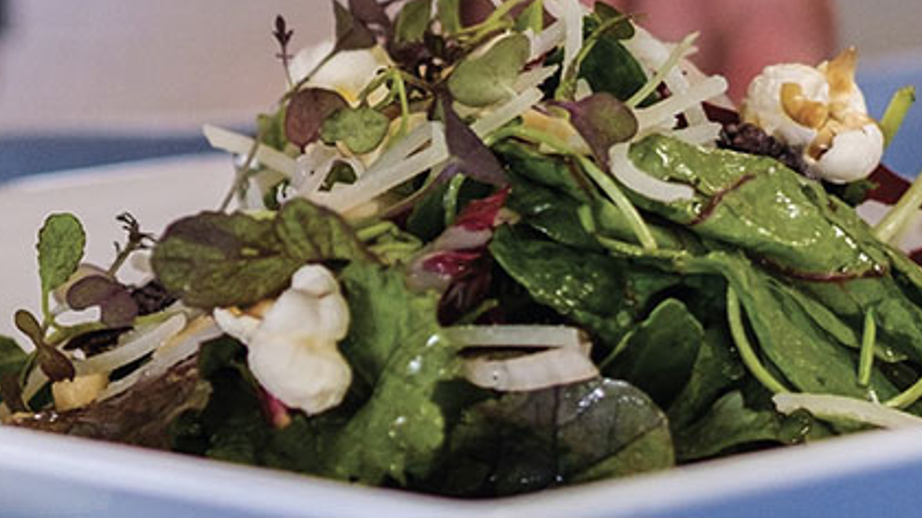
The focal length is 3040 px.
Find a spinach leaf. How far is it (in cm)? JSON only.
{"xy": [369, 409], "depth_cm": 45.2}
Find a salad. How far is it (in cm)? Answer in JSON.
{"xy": [484, 264], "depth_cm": 49.5}
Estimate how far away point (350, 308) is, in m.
0.464
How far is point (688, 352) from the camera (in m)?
0.484
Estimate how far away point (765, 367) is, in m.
0.492
